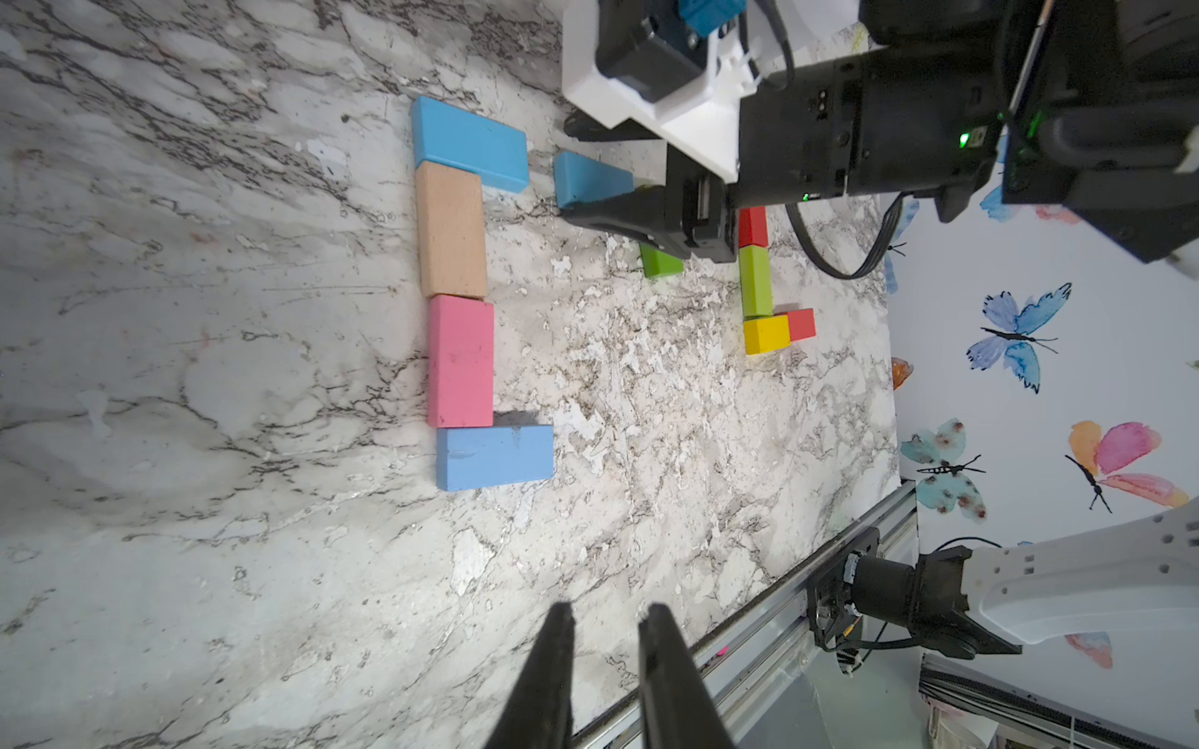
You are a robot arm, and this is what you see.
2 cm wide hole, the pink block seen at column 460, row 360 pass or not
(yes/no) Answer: No.
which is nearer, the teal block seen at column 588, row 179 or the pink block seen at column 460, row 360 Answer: pink block
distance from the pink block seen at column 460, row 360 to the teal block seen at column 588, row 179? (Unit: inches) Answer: 5.5
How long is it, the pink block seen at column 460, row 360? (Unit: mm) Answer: 60
